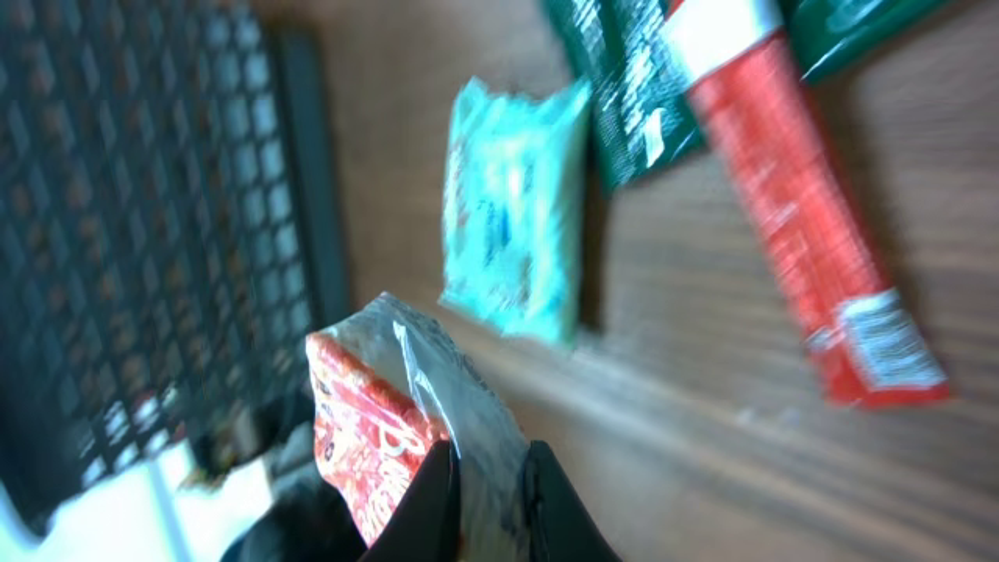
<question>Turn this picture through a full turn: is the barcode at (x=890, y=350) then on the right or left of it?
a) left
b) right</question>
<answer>b)</answer>
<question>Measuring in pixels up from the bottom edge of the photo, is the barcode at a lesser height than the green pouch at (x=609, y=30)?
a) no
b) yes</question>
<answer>b)</answer>
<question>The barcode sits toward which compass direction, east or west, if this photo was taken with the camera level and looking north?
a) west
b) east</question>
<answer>b)</answer>
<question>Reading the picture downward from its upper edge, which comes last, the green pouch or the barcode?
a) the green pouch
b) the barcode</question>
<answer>b)</answer>
